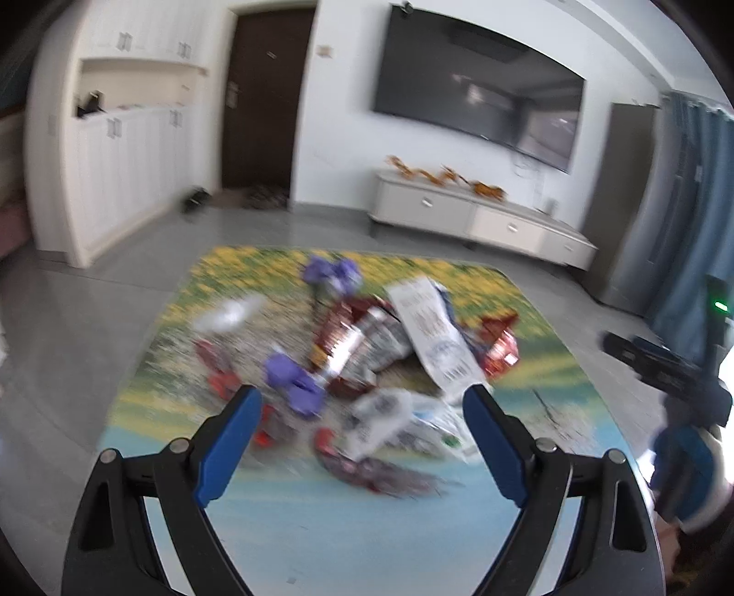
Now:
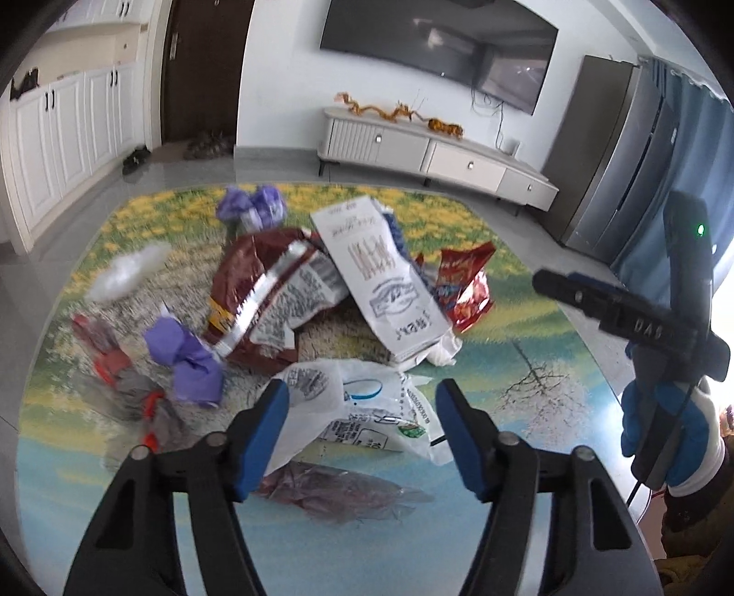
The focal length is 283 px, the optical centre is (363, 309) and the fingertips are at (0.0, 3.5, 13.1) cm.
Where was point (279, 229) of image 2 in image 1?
[359, 296]
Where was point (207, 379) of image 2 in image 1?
[315, 399]
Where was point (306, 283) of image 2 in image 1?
[383, 340]
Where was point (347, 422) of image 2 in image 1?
[409, 433]
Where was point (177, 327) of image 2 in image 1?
[290, 362]
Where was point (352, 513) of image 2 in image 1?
[410, 491]
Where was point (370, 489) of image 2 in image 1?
[422, 478]
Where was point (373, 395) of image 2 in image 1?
[428, 415]
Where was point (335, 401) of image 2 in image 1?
[404, 417]
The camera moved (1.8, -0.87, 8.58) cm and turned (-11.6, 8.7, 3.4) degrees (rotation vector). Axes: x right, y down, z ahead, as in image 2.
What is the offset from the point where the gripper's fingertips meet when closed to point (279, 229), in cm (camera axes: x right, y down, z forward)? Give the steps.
In image 1: (359, 296)
Lens distortion: too large to triangulate
Depth: about 20.3 cm
Right of the camera: about -6.4 cm
Down from the camera: about -6.1 cm
Offset = (right, down, depth) - fingertips = (-6.4, -6.1, 20.3) - (0.0, 3.5, 13.1) = (-6.4, -9.6, 7.2) cm
Would closing now pinch that exact spot? no
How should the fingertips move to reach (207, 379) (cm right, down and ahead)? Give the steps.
In image 1: (315, 399)
Lens distortion: too large to triangulate
Depth: about 14.1 cm
Right of the camera: about -9.0 cm
Down from the camera: about 4.0 cm
Offset = (right, down, depth) - fingertips = (-9.0, 4.0, 14.1) - (0.0, 3.5, 13.1) = (-9.0, 0.5, 1.0) cm
Would closing now pinch that exact spot? no
